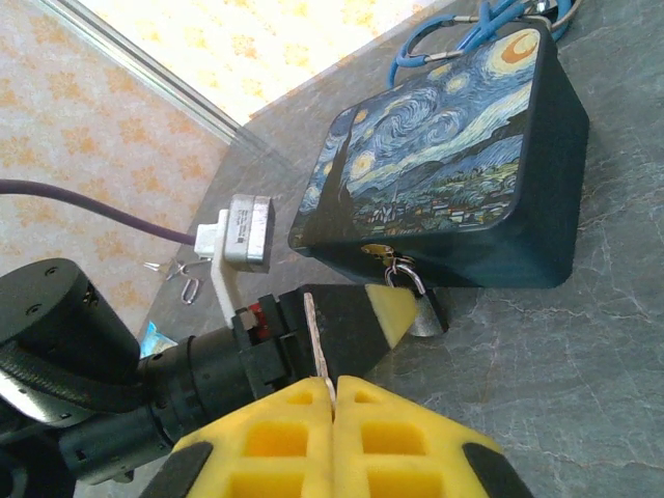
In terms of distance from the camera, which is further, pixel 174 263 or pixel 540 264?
pixel 174 263

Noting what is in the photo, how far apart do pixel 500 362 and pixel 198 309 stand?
1.379 ft

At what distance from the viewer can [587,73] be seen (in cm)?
27.1

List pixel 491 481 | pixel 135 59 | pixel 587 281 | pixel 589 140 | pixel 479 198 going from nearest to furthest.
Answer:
pixel 491 481 < pixel 479 198 < pixel 587 281 < pixel 589 140 < pixel 135 59

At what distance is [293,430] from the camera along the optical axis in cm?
7.2

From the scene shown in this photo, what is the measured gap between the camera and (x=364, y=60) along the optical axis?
0.540m

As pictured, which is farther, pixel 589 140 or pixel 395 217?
pixel 589 140

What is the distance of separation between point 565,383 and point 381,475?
0.575 feet

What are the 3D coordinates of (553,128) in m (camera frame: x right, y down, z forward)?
(0.110, -0.060, 0.204)

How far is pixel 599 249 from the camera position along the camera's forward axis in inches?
8.37

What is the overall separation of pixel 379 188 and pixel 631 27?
200 millimetres

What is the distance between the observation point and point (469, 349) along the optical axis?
0.239 m

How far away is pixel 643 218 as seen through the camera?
20.4cm

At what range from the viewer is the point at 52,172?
2.215 feet

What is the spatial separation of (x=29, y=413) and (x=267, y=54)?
2.060 feet

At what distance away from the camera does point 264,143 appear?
0.668 m

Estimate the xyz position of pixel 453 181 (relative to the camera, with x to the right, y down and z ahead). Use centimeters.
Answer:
(6.0, -3.3, 20.5)

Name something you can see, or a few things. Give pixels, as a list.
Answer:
- purple cable [94, 202]
